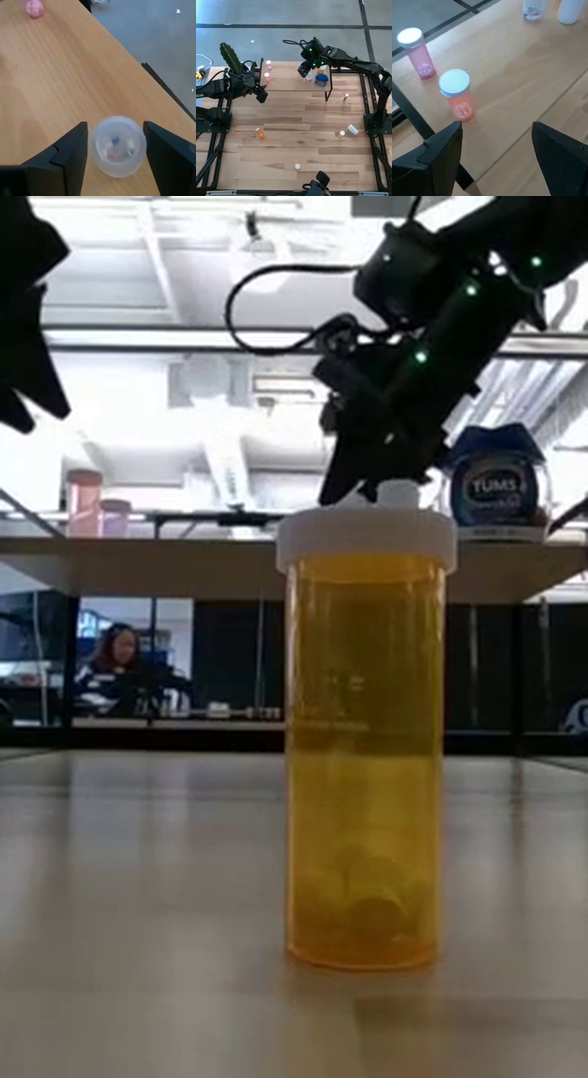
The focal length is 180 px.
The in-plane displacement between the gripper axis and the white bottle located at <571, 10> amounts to 11.8 cm to the right and 9.0 cm up.
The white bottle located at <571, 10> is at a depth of 26.2 cm.
